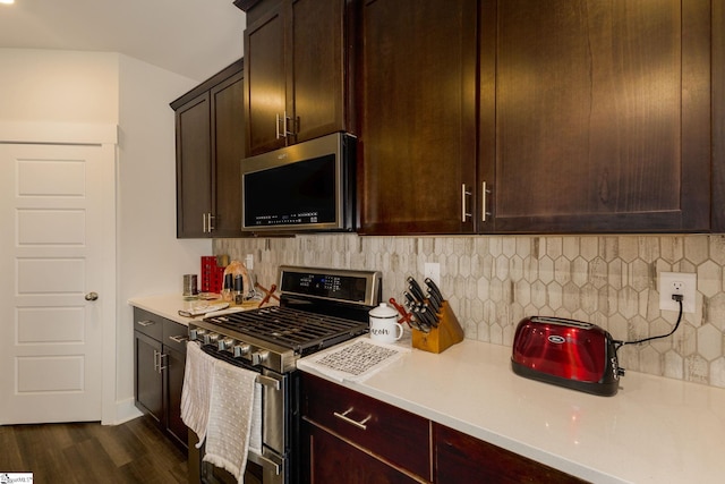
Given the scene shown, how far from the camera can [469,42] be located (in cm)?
115

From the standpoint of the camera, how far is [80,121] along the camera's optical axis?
2.49m

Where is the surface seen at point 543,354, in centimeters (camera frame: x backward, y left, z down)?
(-110, -56, 34)

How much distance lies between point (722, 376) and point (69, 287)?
3408mm

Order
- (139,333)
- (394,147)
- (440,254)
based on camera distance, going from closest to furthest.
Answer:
(394,147), (440,254), (139,333)

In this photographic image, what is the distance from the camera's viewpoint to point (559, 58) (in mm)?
979

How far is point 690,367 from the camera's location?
3.57 feet

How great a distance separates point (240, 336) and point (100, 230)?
5.63ft

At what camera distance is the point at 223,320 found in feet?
5.91

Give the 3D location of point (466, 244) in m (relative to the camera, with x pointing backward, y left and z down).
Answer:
(-1.54, -0.45, 0.01)

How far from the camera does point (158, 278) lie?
2756 millimetres

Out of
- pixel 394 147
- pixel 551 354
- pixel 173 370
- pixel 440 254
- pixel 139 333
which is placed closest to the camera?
pixel 551 354

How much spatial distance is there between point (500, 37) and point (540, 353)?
3.18 feet

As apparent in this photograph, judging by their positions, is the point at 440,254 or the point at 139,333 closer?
the point at 440,254

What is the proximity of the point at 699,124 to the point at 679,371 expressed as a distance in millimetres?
762

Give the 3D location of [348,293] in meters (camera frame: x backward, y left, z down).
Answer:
(-1.83, 0.07, 0.26)

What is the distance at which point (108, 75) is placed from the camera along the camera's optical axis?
2.53m

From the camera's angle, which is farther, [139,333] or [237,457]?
[139,333]

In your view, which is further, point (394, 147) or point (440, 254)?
point (440, 254)

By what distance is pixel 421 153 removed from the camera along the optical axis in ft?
4.17

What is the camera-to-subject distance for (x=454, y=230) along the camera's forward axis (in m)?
1.19

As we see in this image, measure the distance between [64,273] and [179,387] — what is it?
1256mm

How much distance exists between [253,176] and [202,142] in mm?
971
